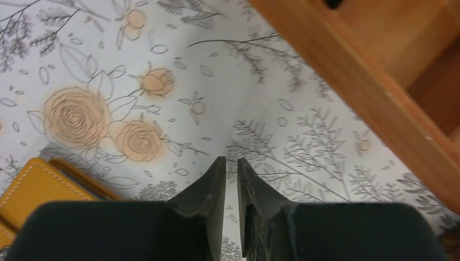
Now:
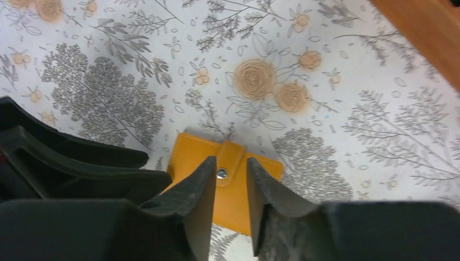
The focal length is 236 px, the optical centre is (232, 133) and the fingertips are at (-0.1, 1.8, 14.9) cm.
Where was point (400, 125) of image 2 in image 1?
[289, 162]
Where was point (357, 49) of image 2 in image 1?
[224, 62]
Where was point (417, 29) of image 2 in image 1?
[294, 33]
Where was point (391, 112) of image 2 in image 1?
[277, 146]
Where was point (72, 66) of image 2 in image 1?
out of view
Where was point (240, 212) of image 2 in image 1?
out of view
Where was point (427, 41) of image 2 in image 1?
[308, 50]
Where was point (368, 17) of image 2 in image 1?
[234, 11]
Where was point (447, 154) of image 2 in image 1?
[346, 190]
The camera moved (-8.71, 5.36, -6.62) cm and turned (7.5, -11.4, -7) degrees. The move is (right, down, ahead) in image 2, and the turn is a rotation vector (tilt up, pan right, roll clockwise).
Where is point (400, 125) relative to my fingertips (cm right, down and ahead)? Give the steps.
Same point in image 1: (289, 162)
Lens distortion: small
Corrected for the turn = (289, 162) rotated by (-7.5, 11.4, 7) degrees = (338, 208)
Disparity in y = 208 - 125 = 83 px
Pixels from centre = 208 - 133 = 75 px
Depth = (focal length · move down - pixels from centre · move ahead) / disparity = (236 · 5.36 - 75 · (-6.62)) / 83 = (1264.96 - (-496.5)) / 83 = 1761.46 / 83 = 21.2 cm
Right of the camera ≈ 15.3 cm
Down from the camera ≈ -0.7 cm
Offset = (right, down, depth) - fingertips = (15.3, -0.7, 21.2) - (-0.1, 1.8, 14.9) = (15.4, -2.5, 6.3) cm
Would the fingertips close on that exact spot? no
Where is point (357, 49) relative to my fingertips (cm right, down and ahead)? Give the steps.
Same point in image 1: (224, 62)
Lens distortion: small
Corrected for the turn = (224, 62) rotated by (-7.5, 11.4, 7) degrees = (278, 96)
Disparity in x = 278 - 357 = -79 px
Pixels from centre = 278 - 232 = 46 px
Depth = (focal length · move right - pixels from centre · move ahead) / disparity = (236 · (-8.71) - 46 · (-6.62)) / (-79) = (-2055.56 - (-304.52)) / (-79) = -1751.04 / (-79) = 22.2 cm
Right of the camera ≈ 11.9 cm
Down from the camera ≈ -8.0 cm
Offset = (right, down, depth) - fingertips = (11.9, -8.0, 22.2) - (-0.1, 1.8, 14.9) = (12.0, -9.8, 7.3) cm
Would the fingertips close on that exact spot? no
